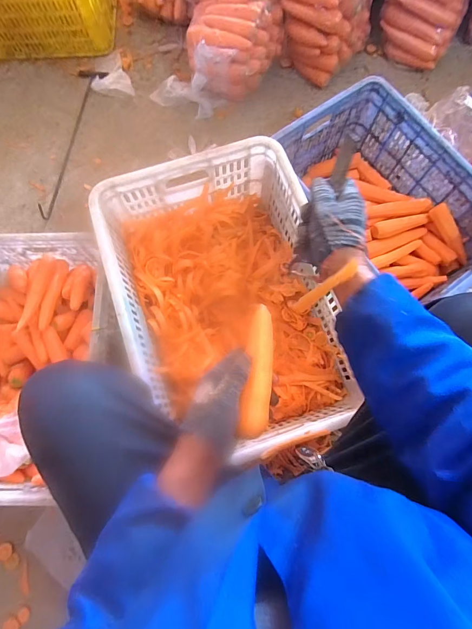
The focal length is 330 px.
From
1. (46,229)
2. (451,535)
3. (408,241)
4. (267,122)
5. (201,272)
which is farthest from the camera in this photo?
(267,122)

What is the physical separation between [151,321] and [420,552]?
2.093 ft

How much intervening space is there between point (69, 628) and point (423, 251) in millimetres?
971

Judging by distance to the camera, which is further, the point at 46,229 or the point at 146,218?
the point at 46,229

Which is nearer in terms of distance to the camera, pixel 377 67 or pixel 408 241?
pixel 408 241

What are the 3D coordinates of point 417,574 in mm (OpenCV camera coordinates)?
(102, 146, 183)

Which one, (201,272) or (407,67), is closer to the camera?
(201,272)

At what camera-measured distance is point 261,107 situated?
45.26 inches

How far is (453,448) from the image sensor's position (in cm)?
29.2

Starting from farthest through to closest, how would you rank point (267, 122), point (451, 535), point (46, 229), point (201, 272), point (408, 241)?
point (267, 122) → point (46, 229) → point (408, 241) → point (201, 272) → point (451, 535)

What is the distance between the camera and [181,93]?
1172 mm

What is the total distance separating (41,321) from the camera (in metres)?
0.726

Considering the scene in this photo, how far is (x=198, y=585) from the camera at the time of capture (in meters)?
0.220

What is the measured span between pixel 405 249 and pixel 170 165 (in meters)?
0.637

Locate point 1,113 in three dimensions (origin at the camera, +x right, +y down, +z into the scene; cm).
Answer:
(-83.1, -71.2, 115.6)

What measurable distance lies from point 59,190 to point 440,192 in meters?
1.129

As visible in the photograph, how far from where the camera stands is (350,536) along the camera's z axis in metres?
0.220

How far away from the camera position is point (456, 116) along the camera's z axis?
100.2 cm

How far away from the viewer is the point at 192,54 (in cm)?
103.4

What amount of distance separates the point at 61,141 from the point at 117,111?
8.72 inches

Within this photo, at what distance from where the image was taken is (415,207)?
863 millimetres

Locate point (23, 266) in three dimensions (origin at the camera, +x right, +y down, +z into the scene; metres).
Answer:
(-0.532, -0.121, 0.817)

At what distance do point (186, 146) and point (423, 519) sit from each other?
3.850ft
